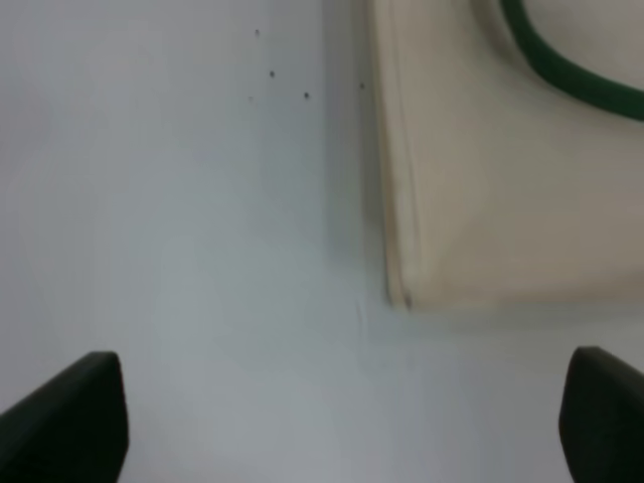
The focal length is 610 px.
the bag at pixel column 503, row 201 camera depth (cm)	33.3
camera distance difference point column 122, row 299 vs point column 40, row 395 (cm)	25.3
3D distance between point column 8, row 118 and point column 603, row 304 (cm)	36.7
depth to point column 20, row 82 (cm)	36.7
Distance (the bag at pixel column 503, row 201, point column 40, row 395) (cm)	27.6
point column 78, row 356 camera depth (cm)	35.1
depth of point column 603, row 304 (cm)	36.0
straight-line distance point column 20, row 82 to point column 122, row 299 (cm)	14.4
